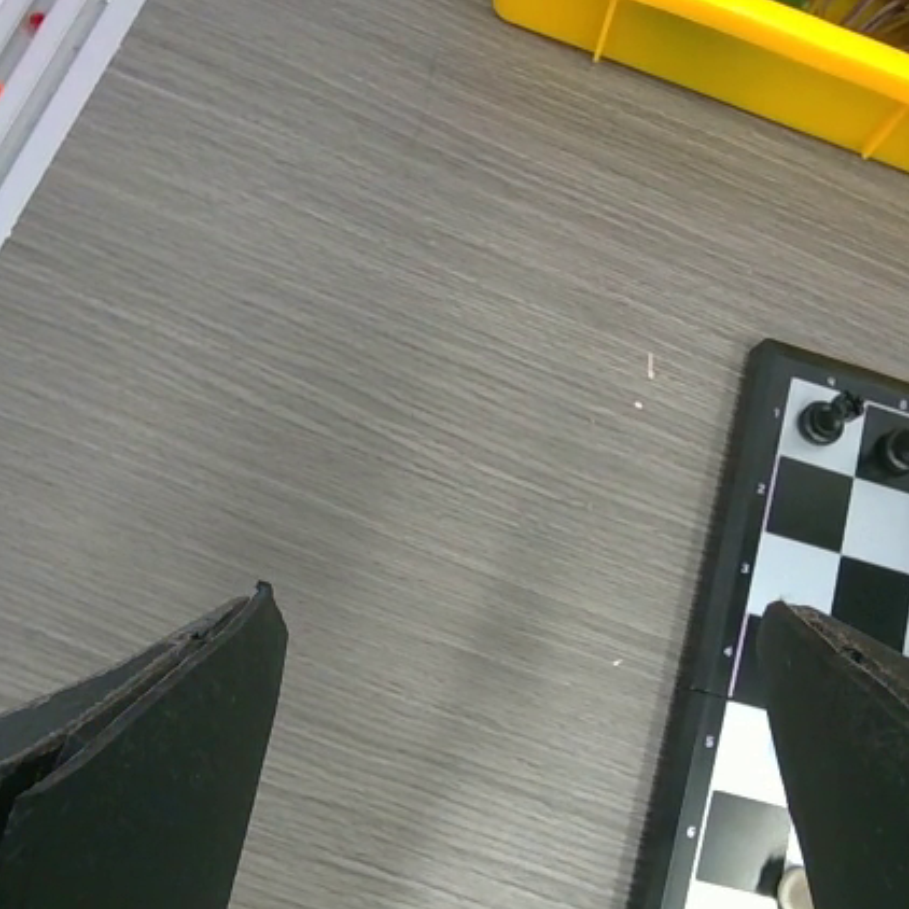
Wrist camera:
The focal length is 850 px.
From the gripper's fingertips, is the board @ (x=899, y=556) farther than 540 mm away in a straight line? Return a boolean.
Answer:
False
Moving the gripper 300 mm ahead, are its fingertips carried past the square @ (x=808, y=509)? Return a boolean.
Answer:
True
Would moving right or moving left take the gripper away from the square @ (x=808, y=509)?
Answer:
Left
